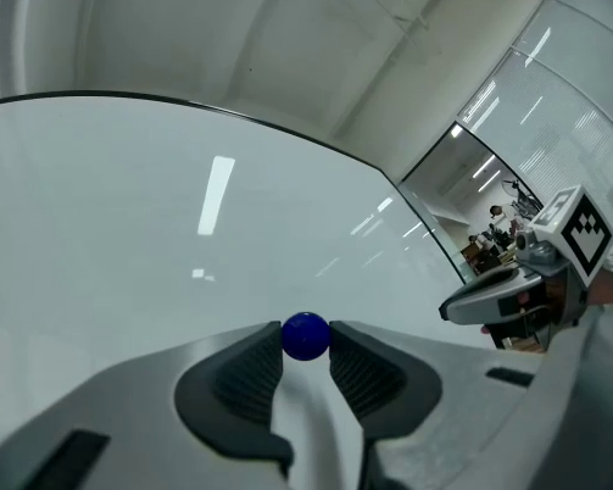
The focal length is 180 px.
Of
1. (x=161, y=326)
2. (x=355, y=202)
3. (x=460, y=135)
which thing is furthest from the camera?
(x=460, y=135)

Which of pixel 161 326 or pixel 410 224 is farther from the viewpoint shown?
pixel 410 224

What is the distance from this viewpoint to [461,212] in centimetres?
295.2

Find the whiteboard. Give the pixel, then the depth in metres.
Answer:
[138, 230], 0.109 metres

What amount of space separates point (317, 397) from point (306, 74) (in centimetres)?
257.7

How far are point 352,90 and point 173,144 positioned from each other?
9.157 feet

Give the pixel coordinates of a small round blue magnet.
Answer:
(304, 337)

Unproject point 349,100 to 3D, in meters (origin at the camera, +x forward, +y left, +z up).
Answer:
(2.114, -0.597, 2.005)

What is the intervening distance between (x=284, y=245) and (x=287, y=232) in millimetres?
18

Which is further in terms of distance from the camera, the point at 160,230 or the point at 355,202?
the point at 355,202

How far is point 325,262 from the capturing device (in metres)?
0.19

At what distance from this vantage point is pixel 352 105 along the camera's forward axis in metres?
2.17

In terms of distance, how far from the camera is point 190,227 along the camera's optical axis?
0.14 metres

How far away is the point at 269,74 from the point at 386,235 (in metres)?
2.23

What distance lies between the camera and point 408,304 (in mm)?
224

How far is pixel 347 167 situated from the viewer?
433 millimetres

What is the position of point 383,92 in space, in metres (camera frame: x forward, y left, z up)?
(2.027, -1.098, 2.164)

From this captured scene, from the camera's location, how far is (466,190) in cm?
262.1

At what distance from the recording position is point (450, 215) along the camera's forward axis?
118.90 inches
